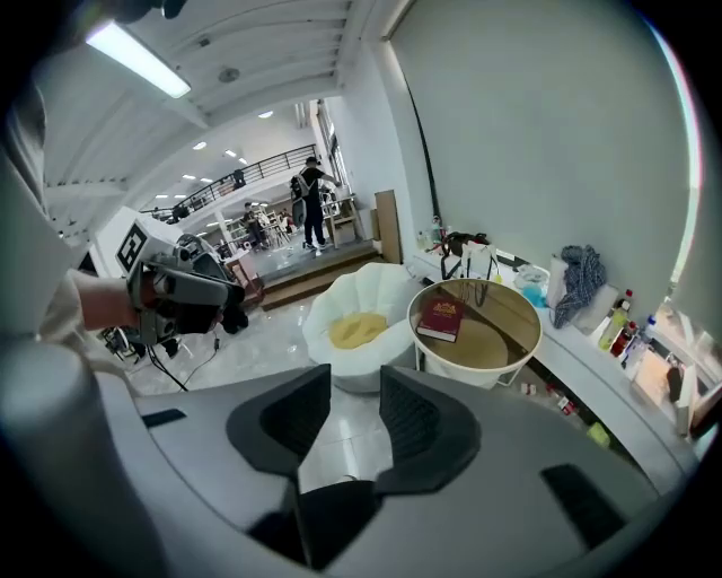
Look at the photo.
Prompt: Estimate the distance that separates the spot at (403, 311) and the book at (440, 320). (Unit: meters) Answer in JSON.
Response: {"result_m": 0.435}

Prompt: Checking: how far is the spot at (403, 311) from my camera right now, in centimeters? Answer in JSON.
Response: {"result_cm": 107.5}

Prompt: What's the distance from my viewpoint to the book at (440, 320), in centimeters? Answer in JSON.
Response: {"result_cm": 64.3}

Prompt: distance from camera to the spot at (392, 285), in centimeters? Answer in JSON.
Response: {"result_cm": 117.9}

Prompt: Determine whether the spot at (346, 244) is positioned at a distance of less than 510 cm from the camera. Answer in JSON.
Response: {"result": true}

